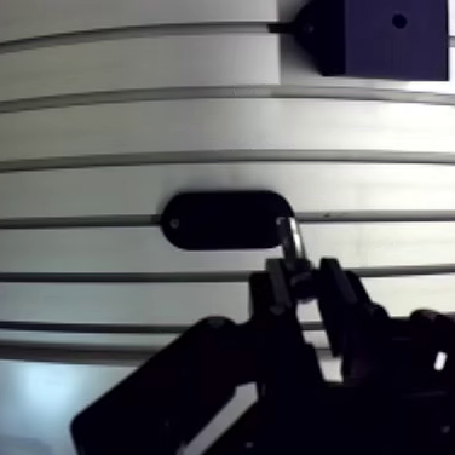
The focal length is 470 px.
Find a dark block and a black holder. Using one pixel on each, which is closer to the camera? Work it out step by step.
Dark block: pixel (364, 50), depth ≈ 26.4 cm
Black holder: pixel (218, 220), depth ≈ 35.8 cm
Comparison: 26.4 < 35.8
Closer: dark block
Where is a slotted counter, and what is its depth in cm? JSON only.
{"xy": [73, 134], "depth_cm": 35.0}
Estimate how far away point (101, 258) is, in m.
0.38
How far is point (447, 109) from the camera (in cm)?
34.1
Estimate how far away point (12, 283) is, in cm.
38.9
